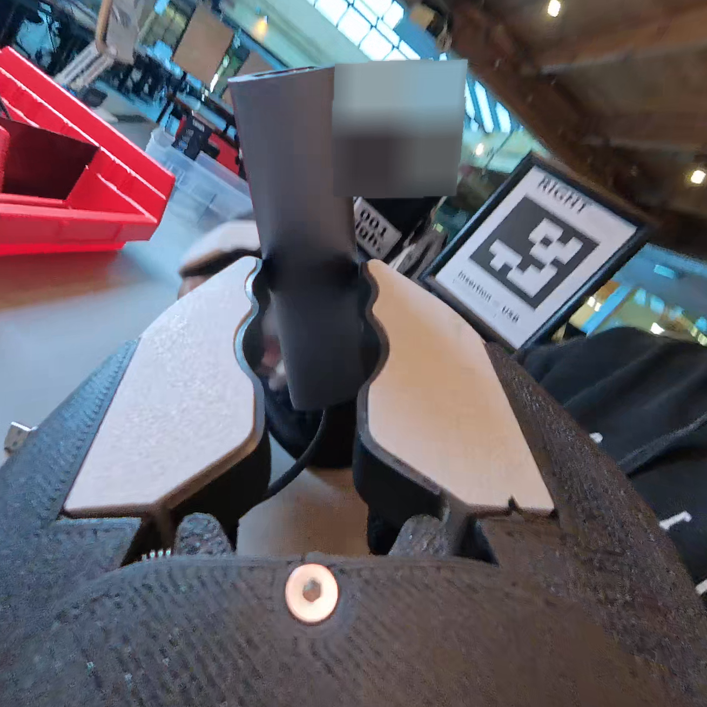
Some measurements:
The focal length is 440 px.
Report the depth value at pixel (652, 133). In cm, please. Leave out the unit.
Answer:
453.1
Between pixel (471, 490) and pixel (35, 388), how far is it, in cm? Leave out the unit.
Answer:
27.4
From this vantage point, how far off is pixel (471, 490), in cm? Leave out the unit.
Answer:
7.0
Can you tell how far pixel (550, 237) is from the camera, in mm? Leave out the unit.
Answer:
771
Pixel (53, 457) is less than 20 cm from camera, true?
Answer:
Yes.
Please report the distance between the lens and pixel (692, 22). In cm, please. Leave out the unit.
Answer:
309.9
